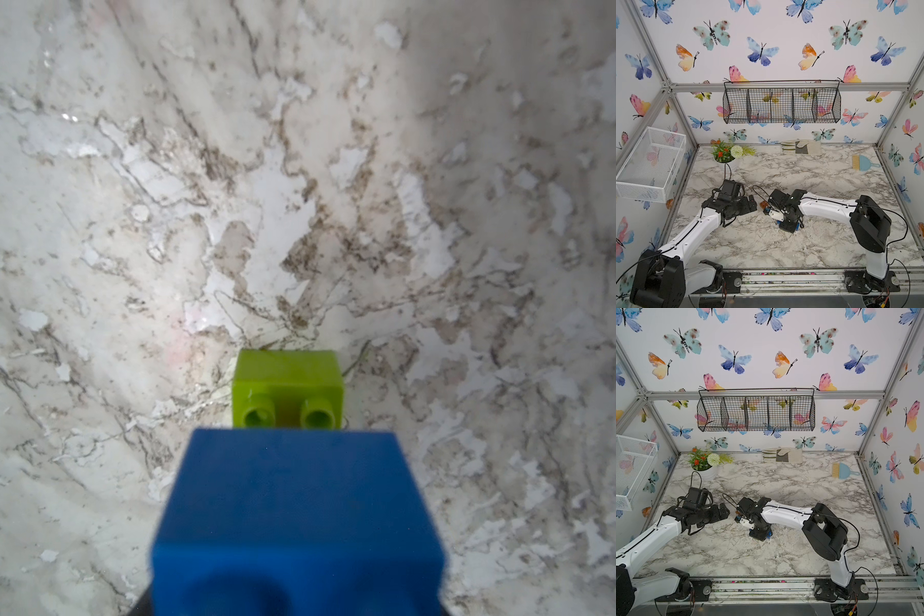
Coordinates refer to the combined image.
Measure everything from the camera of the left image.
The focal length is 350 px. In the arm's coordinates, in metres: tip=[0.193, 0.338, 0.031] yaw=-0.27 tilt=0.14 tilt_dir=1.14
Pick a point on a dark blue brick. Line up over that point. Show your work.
Dark blue brick: at (296, 522)
Where the gripper would land: (277, 430)
Error right in the picture ≈ 0.002 m
Error up in the picture ≈ 0.029 m, after correcting for the viewing angle (in raw pixels, the point is below the landing spot)
Picture right, in the arm's axes = (cos(yaw), sin(yaw)) = (cos(-0.27), sin(-0.27)) = (0.964, -0.267)
Picture up, in the arm's axes = (-sin(yaw), cos(yaw)) = (0.267, 0.964)
Move = error right × picture right + error up × picture up = 0.002 × (0.964, -0.267) + 0.029 × (0.267, 0.964) = (0.010, 0.027) m
Target = tip + move = (0.193, 0.338) + (0.010, 0.027) = (0.203, 0.365) m
Distance to move = √(0.010² + 0.027²) = 0.029 m
Lined up to begin with (within 0.02 m)? 0.029 ≥ 0.02, so no
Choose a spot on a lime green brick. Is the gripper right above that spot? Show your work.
Lime green brick: at (288, 382)
Where the gripper would land: (277, 430)
Error right in the picture ≈ 0.003 m
Error up in the picture ≈ 0.029 m
Picture right, in the arm's axes = (cos(yaw), sin(yaw)) = (cos(-0.27), sin(-0.27)) = (0.964, -0.267)
Picture up, in the arm's axes = (-sin(yaw), cos(yaw)) = (0.267, 0.964)
Move = error right × picture right + error up × picture up = 0.003 × (0.964, -0.267) + 0.029 × (0.267, 0.964) = (0.011, 0.027) m
Target = tip + move = (0.193, 0.338) + (0.011, 0.027) = (0.204, 0.365) m
Distance to move = √(0.011² + 0.027²) = 0.029 m
Lined up (within 0.02 m)? 0.029 ≥ 0.02, so no
